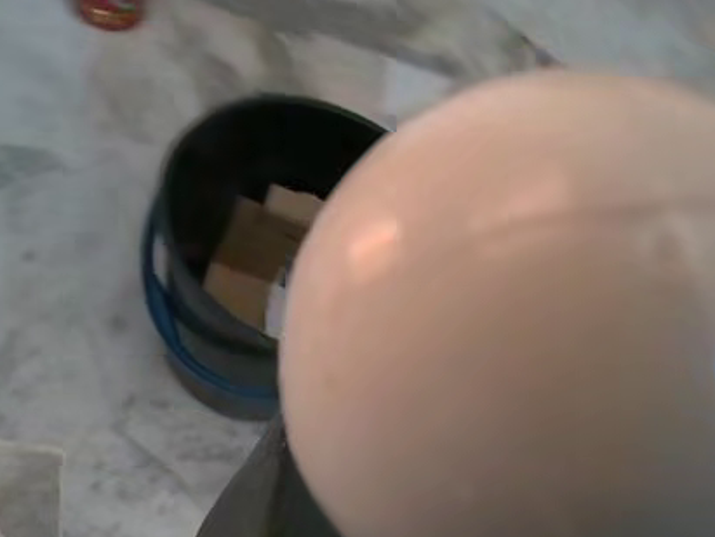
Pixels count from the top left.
distance camera to the spot at pixel (30, 426) - 0.72 m
depth of the spot at pixel (427, 360) - 0.06 m
the spot at pixel (28, 444)-the spot at pixel (630, 301) closer to camera - The spot at pixel (630, 301)
the spot at pixel (468, 325) depth - 0.06 m
the spot at pixel (677, 310) z distance from camera - 0.06 m
lens-to-spot at pixel (456, 299) distance - 0.06 m
